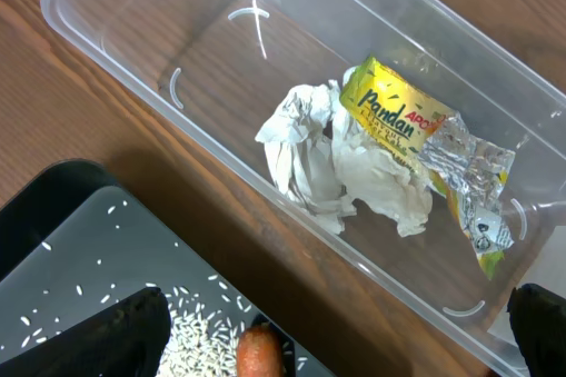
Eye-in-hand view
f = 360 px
fingertip approach offset of the yellow-green printed wrapper	16 cm.
horizontal and vertical gripper correction for the yellow-green printed wrapper	Right by 5 cm, up by 0 cm.
measured depth of the crumpled white paper tissue	24 cm.
